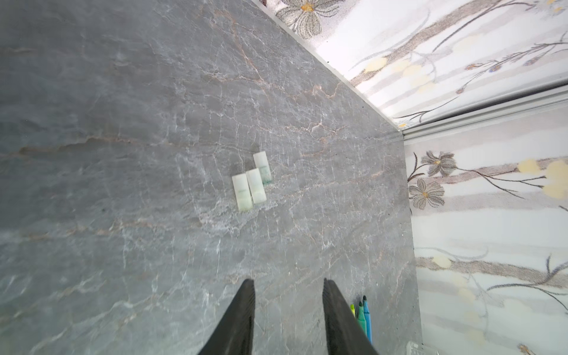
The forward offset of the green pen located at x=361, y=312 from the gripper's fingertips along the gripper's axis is 0.145 metres.
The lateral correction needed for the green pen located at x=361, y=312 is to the right.
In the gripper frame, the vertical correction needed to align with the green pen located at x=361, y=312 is 0.265 metres down.
